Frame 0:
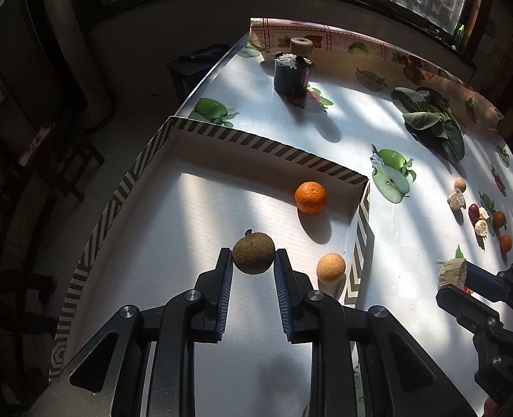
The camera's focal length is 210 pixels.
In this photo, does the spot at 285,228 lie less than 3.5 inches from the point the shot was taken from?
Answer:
no
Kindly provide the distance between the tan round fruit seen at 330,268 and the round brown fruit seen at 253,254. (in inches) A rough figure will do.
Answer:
roughly 3 inches
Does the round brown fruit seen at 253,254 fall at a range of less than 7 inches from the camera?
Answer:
yes
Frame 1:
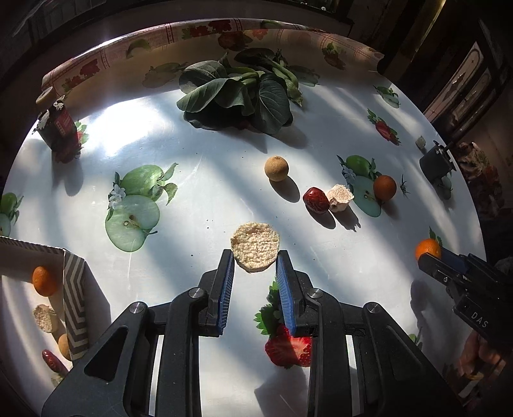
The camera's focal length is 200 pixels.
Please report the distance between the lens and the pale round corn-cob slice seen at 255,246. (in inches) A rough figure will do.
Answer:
roughly 4 inches
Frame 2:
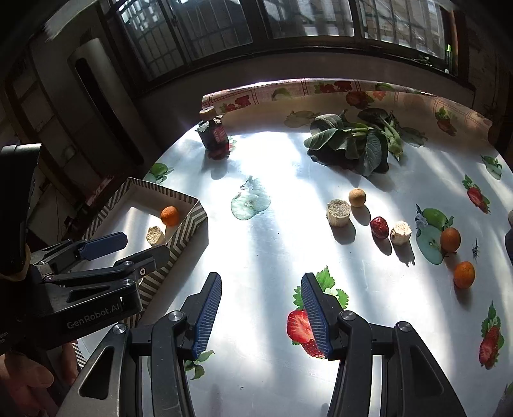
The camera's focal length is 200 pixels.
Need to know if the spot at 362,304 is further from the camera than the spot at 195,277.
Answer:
no
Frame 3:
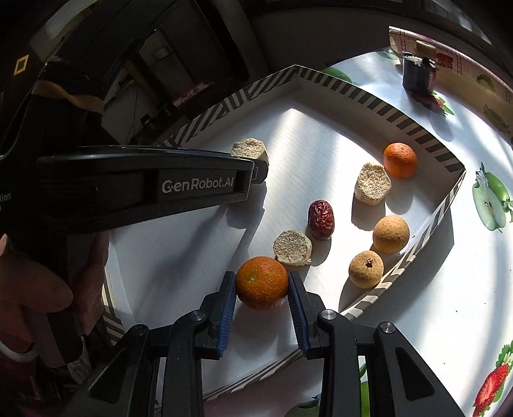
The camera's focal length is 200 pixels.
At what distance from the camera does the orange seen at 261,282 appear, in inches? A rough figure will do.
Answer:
roughly 4 inches
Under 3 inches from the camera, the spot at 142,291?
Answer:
no
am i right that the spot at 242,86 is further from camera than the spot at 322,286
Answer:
yes
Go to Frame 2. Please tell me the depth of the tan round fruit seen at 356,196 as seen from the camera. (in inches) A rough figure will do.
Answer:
roughly 9 inches
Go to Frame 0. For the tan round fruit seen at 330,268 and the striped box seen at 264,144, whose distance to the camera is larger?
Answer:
the striped box
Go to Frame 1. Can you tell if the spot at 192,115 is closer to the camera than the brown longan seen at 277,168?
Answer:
no
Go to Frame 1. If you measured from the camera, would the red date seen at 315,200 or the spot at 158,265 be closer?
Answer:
the spot at 158,265
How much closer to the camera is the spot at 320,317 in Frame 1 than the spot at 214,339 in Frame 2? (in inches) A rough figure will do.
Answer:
5 inches
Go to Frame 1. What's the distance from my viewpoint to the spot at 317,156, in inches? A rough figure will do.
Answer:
roughly 9 inches
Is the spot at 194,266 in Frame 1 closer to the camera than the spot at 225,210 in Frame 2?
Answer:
yes
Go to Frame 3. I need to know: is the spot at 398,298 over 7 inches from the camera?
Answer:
no
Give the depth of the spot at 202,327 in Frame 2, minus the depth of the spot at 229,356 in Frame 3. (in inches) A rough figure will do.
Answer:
-2 inches
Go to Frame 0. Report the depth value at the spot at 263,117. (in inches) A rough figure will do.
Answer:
roughly 11 inches
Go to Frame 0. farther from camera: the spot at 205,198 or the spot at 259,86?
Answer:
the spot at 259,86
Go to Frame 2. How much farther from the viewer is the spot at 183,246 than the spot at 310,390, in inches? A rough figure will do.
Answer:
roughly 5 inches
